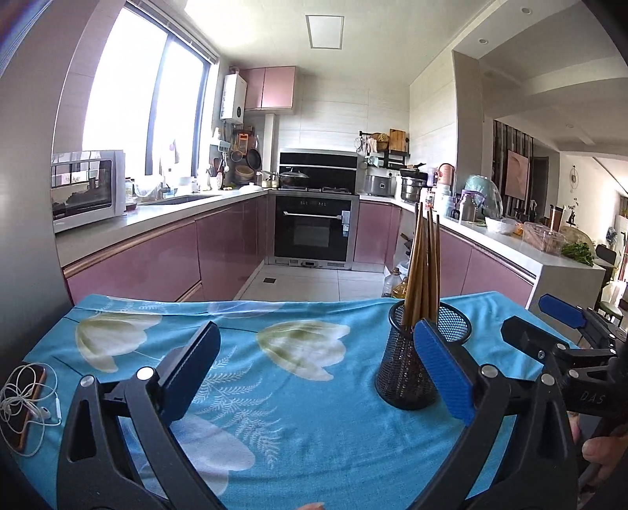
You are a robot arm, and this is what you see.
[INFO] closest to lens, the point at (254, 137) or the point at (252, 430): the point at (252, 430)
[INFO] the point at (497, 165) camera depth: 2.64 m
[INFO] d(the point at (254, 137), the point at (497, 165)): 3.41 m
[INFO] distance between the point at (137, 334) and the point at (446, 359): 0.37 m
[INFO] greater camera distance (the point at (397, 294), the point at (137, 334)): the point at (397, 294)
